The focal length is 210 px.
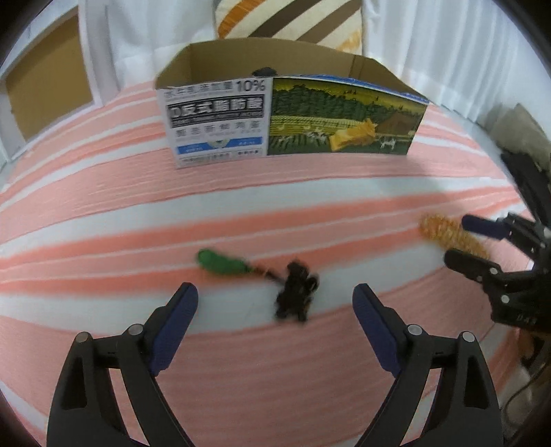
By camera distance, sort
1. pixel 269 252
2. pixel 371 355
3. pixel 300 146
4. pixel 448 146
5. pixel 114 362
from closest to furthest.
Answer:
pixel 114 362
pixel 371 355
pixel 269 252
pixel 300 146
pixel 448 146

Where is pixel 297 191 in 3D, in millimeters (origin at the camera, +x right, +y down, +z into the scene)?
(19, -29, 169)

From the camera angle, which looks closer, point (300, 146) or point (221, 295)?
point (221, 295)

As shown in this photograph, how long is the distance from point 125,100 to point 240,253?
44.2 centimetres

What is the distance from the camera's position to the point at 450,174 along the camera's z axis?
0.23m

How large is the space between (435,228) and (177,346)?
22.0 centimetres

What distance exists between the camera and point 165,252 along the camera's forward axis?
130 millimetres

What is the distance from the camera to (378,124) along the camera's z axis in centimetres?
18.0

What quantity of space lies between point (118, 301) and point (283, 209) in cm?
13.4

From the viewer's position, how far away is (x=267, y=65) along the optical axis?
0.26 meters

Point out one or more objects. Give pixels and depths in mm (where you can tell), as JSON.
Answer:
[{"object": "dark beaded strand", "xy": [296, 297]}, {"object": "cardboard box", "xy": [289, 113], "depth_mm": 158}]

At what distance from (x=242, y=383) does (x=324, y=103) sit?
0.21 m

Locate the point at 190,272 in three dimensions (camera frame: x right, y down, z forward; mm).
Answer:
(-52, 28, 123)

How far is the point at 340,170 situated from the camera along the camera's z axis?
190 mm

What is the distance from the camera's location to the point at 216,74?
25.9 cm

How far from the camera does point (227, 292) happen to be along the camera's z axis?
0.12 m

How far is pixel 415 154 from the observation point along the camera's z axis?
237 millimetres

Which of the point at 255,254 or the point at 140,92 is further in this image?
the point at 140,92
